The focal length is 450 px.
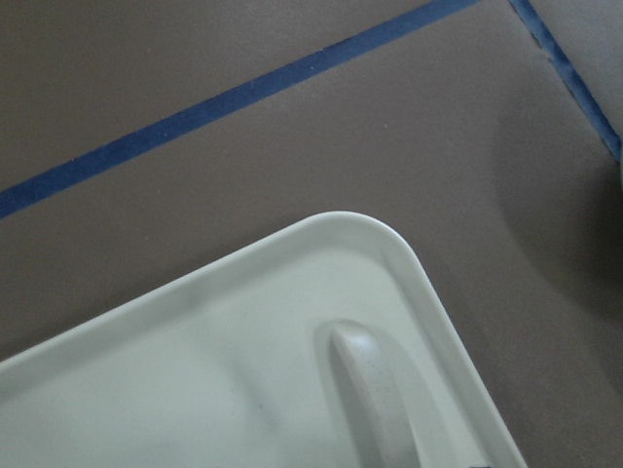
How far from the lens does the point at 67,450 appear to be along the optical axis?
16.0 cm

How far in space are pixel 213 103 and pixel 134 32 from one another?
4.6 cm

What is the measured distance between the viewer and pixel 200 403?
0.553ft

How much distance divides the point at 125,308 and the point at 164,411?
0.134ft

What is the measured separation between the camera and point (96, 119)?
0.185 metres

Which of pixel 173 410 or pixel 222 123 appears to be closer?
pixel 173 410

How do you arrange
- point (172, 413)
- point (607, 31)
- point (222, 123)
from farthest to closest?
point (607, 31)
point (222, 123)
point (172, 413)

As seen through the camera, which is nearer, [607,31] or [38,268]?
[38,268]

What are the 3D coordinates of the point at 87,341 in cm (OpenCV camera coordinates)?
(-8.3, 3.9, 16.7)

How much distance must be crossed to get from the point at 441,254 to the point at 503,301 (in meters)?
0.033

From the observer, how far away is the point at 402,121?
0.666ft

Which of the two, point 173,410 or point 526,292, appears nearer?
point 173,410

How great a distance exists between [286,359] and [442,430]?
67mm

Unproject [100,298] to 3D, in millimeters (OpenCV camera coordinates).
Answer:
(-80, 24, 172)

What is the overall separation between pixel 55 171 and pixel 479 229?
177 mm

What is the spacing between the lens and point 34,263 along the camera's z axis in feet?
0.563

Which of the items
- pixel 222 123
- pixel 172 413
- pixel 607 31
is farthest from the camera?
pixel 607 31

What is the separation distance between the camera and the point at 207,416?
168 millimetres

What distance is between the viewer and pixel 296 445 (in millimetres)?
170

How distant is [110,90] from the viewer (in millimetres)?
188

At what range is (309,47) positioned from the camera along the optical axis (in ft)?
0.670

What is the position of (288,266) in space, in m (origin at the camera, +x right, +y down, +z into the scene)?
(-0.009, 0.012, 0.182)

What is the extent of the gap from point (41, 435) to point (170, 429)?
4.5 cm
